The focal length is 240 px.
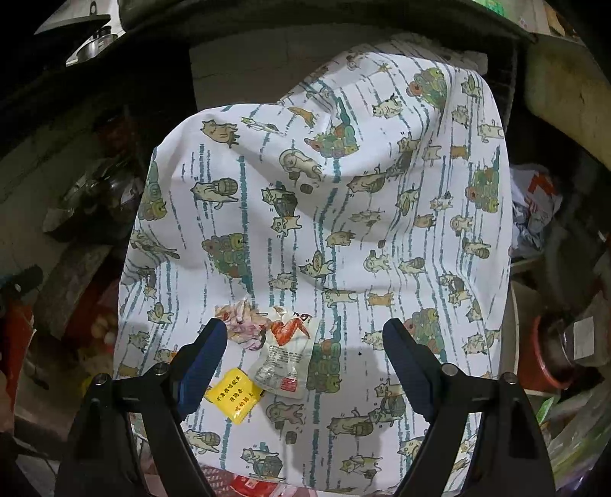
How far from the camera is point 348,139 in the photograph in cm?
25.1

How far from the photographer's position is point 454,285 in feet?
1.09

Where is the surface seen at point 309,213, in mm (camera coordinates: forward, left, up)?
(287, -5, 54)

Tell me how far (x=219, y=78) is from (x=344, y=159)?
58.8 centimetres

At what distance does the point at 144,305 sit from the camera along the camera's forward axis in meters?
0.32

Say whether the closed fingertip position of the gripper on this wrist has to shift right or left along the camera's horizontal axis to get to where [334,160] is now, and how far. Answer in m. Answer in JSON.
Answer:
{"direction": "right", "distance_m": 0.029}

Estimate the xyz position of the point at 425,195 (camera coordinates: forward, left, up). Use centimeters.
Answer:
(30.8, -17.8, 9.2)

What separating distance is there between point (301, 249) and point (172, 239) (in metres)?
0.17

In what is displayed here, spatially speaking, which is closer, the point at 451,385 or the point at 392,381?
the point at 451,385

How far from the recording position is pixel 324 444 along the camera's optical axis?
0.20 metres

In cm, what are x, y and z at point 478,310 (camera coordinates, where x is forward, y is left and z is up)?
(29.5, -27.7, -8.5)

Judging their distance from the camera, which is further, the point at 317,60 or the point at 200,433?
the point at 317,60

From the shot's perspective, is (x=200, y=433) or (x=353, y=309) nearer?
(x=200, y=433)

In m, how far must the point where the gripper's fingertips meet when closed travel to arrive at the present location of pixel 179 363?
0.07

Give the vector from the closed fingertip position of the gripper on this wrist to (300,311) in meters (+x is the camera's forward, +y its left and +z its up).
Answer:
(0.207, 0.008, -0.041)

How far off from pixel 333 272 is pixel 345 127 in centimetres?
19.7

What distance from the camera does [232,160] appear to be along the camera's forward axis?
0.702 feet

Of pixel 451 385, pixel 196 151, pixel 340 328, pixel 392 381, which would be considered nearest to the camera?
pixel 451 385

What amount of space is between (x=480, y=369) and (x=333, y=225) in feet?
0.98

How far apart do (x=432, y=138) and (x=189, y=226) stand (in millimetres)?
332

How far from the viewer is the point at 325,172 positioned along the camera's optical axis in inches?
8.52

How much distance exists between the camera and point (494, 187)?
275 millimetres

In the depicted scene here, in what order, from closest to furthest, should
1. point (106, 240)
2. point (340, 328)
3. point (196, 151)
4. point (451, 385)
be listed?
point (451, 385) < point (196, 151) < point (340, 328) < point (106, 240)

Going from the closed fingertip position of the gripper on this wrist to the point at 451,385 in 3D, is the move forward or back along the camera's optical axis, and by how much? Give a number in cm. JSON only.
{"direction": "back", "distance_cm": 6.9}

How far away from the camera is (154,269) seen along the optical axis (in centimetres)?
32.1

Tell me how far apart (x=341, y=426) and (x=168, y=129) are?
71.0cm

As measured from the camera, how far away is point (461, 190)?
30.5 centimetres
